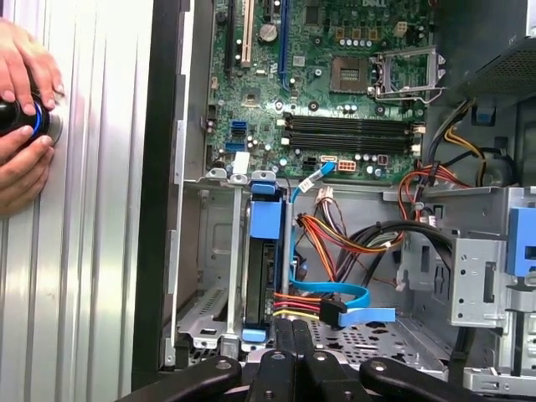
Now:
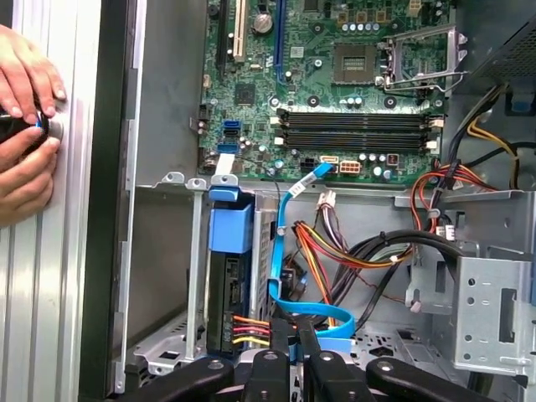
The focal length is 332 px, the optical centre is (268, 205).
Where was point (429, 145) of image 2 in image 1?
[413, 148]
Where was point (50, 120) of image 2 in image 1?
[51, 113]
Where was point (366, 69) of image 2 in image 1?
[360, 79]
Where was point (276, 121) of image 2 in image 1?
[282, 123]
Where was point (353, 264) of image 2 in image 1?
[355, 249]
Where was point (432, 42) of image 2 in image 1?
[415, 60]
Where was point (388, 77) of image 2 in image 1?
[378, 88]
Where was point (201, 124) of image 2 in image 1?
[210, 123]
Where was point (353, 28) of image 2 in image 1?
[349, 43]
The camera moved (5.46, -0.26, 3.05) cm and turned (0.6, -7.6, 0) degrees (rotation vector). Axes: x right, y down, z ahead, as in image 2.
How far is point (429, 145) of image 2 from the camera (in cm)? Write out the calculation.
In image 1: (413, 148)
Lens distortion: small
Without the rotation = (413, 148) rotated by (-0.6, 7.6, 0) degrees = (469, 148)
Parallax in x = 469 - 429 = 40 px
Pixels from centre = 469 - 268 = 201 px
Depth = (focal length × move right - pixels from centre × move ahead) / parallax = (332 × 5.46 - 201 × 3.05) / 40 = (1812.72 - 613.05) / 40 = 1199.67 / 40 = 30.0 cm
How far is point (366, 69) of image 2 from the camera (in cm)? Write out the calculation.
In image 1: (360, 79)
Lens distortion: small
Without the rotation = (360, 79) rotated by (-0.6, 7.6, 0) degrees = (409, 77)
Parallax in x = 409 - 366 = 43 px
Pixels from centre = 409 - 268 = 141 px
Depth = (focal length × move right - pixels from centre × move ahead) / parallax = (332 × 5.46 - 141 × 3.05) / 43 = (1812.72 - 430.05) / 43 = 1382.67 / 43 = 32.2 cm
